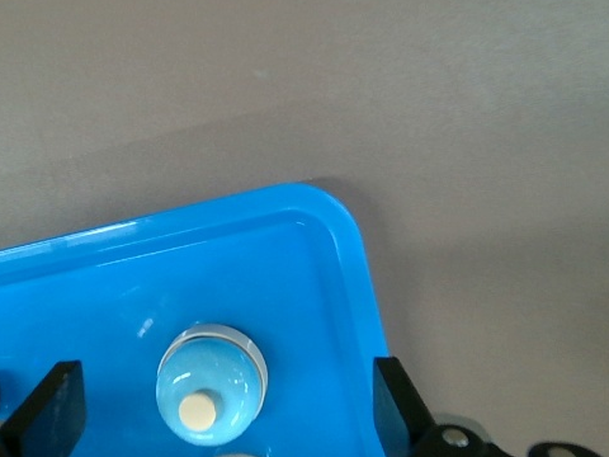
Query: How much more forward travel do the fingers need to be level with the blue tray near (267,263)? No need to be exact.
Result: approx. 12 centimetres
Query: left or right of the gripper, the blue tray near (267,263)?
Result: right
